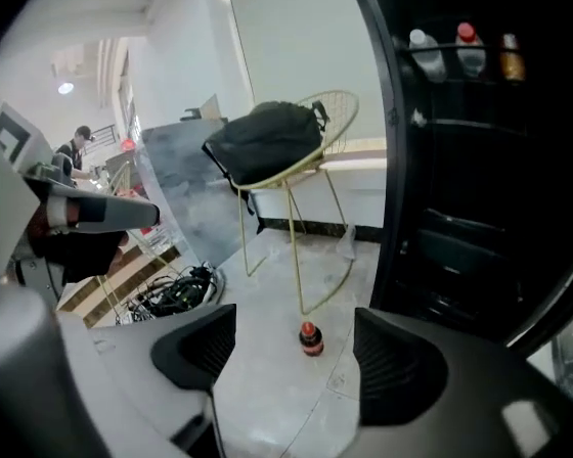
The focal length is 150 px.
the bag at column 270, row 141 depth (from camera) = 43.2 centimetres
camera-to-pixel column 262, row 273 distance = 80.0 centimetres
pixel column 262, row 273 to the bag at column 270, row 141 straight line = 62.6 centimetres
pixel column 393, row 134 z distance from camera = 21.4 centimetres
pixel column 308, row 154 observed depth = 43.9 centimetres
